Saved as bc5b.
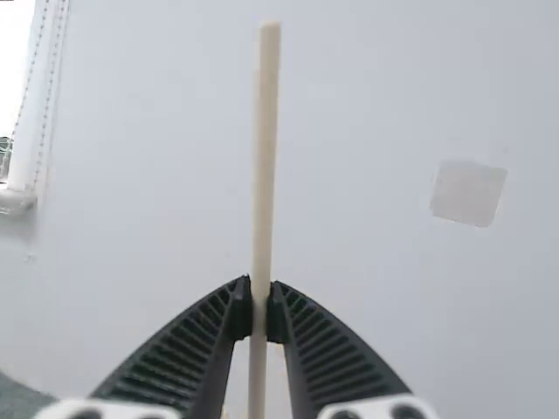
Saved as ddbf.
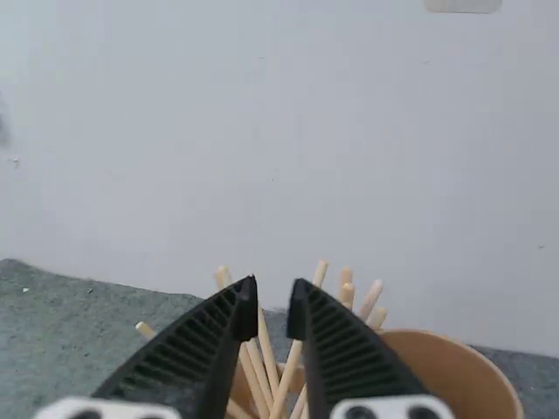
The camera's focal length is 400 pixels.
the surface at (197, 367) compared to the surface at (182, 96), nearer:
the surface at (197, 367)
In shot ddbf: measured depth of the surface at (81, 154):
48.4 centimetres
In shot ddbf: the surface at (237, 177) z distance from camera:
44.1 centimetres
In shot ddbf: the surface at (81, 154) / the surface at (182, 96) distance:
16.6 centimetres
